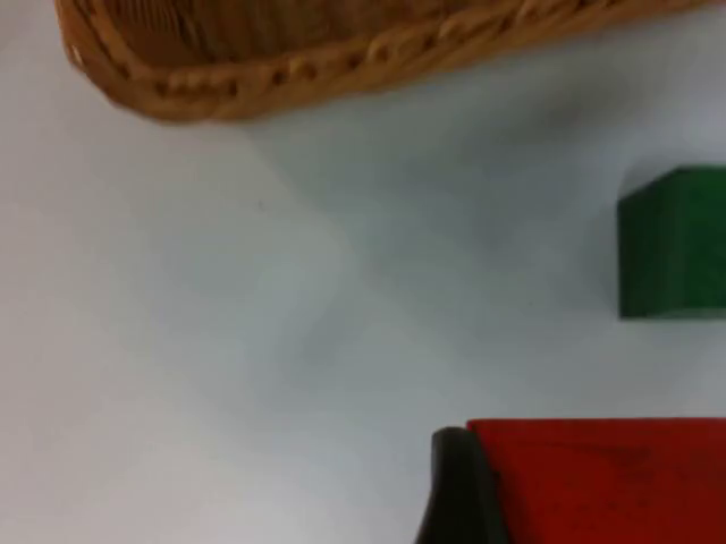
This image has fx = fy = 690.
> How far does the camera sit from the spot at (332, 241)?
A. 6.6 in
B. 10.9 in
B.
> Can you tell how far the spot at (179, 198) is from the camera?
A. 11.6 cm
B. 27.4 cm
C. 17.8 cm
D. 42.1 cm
B.
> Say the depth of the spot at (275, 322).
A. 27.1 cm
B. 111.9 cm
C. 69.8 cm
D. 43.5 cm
A.
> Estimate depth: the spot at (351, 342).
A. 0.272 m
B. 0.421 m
A.
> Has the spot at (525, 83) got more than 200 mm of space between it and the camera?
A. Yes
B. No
A.
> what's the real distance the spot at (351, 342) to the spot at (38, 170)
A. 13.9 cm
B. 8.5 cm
A.
